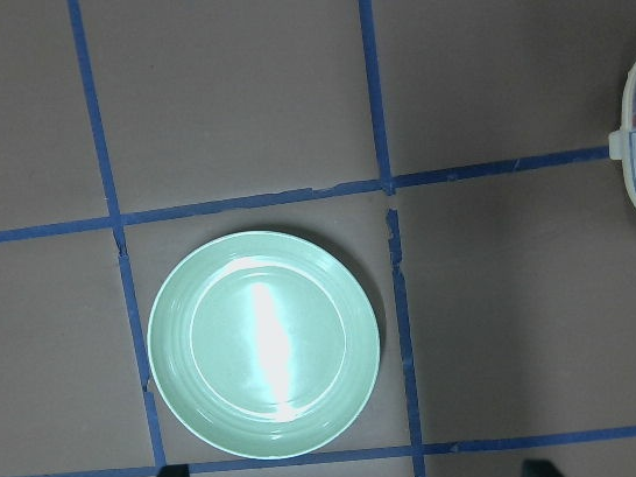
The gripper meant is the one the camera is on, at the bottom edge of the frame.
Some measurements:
The lateral correction needed for the green plate located at (263, 332) is to the left.
Depth-wise, along the approach, the green plate located at (263, 332) lies in front of the fingers by 32 cm.
